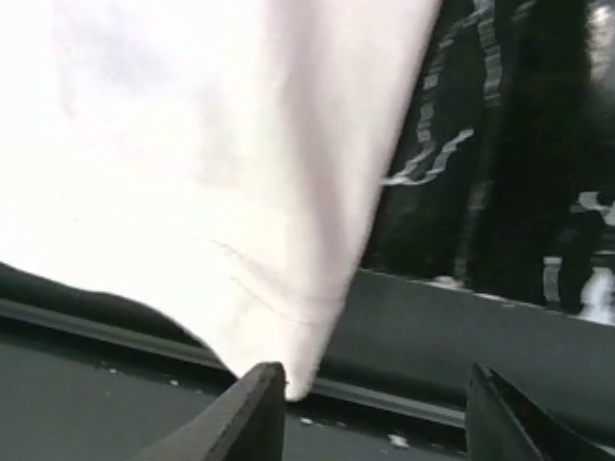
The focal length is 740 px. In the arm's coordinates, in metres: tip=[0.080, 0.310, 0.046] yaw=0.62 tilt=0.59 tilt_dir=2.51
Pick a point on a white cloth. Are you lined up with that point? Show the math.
White cloth: at (102, 59)
Where the gripper would land: (404, 320)
Error right in the image ≈ -0.064 m
Error up in the image ≈ 0.063 m
Image right, in the arm's axes = (cos(yaw), sin(yaw)) = (cos(0.62), sin(0.62)) = (0.814, 0.581)
Image up, in the arm's axes = (-sin(yaw), cos(yaw)) = (-0.581, 0.814)
Move = error right × image right + error up × image up = -0.064 × (0.814, 0.581) + 0.063 × (-0.581, 0.814) = (-0.089, 0.014) m
Target = tip + move = (0.080, 0.310) + (-0.089, 0.014) = (-0.009, 0.324) m
Length of the move = √((-0.089)² + 0.014²) = 0.090 m
Lined up (within 0.02 m)? 0.090 ≥ 0.02, so no
